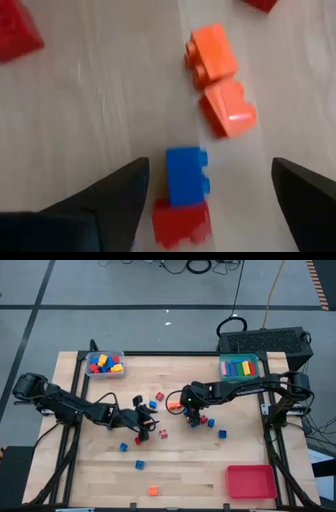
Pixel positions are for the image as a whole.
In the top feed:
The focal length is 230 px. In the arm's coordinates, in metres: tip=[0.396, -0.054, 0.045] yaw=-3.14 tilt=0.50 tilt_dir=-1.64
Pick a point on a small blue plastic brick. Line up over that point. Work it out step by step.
Small blue plastic brick: pixel (184, 173)
Going straight down, the gripper lands at: (206, 164)
Error right in the image ≈ -0.012 m
Error up in the image ≈ -0.005 m
Image right, in the arm's axes = (cos(yaw), sin(yaw)) = (cos(-3.14), sin(-3.14)) = (-1.000, -0.002)
Image up, in the arm's axes = (-sin(yaw), cos(yaw)) = (0.002, -1.000)
Move = error right * image right + error up * image up = -0.012 * (-1.000, -0.002) + (-0.005) * (0.002, -1.000) = (0.012, 0.005) m
New position = tip + move = (0.396, -0.054) + (0.012, 0.005) = (0.408, -0.049) m
Length of the move = sqrt(0.012^2 + 0.005^2) = 0.013 m
Already lined up (within 0.02 m)? 0.013 < 0.02, so yes
